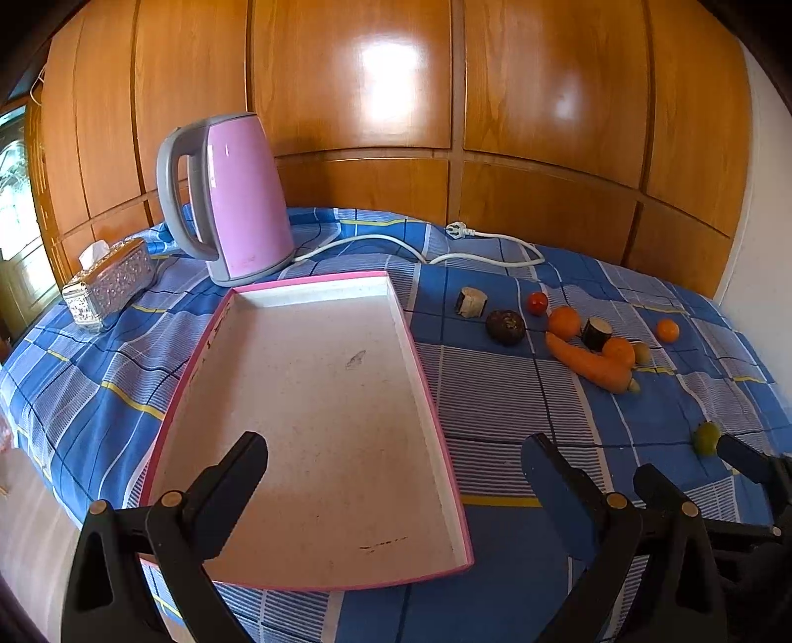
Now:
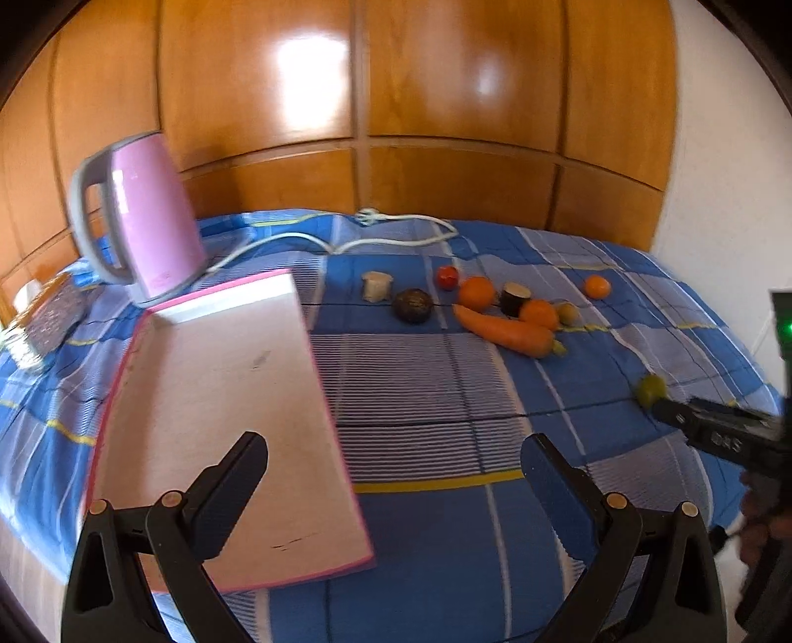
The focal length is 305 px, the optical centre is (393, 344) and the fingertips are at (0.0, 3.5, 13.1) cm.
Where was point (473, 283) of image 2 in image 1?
[563, 313]
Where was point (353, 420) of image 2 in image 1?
[449, 431]
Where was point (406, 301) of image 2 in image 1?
[501, 322]
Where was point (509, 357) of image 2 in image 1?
[589, 389]
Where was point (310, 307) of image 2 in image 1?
[406, 314]
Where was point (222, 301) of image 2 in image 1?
[314, 293]
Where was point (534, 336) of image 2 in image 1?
[614, 372]
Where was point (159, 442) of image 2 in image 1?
[236, 428]
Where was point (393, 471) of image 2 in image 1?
[486, 485]
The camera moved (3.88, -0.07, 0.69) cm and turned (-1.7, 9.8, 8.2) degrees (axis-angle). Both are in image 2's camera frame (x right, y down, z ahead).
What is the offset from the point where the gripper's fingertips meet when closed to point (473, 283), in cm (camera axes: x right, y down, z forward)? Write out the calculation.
Match in image 1: (563, 313)
Lens distortion: too large to triangulate
Depth by eye ≈ 30.4 cm
Right of the camera ≈ 8.3 cm
Down from the camera ≈ -6.3 cm
Offset = (right, down, depth) - fingertips = (8.3, -6.3, 30.4) - (0.0, 3.5, 13.1) = (8.3, -9.8, 17.3) cm
Would the fingertips close on that exact spot? no
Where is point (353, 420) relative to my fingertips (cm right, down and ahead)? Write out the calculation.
Match in image 1: (449, 431)
Lens distortion: too large to triangulate
Depth by eye ≈ 20.3 cm
Right of the camera ≈ -2.8 cm
Down from the camera ≈ 5.2 cm
Offset = (right, down, depth) - fingertips = (-2.8, 5.2, 20.3) - (0.0, 3.5, 13.1) = (-2.8, 1.7, 7.2) cm
Would the fingertips close on that exact spot? no
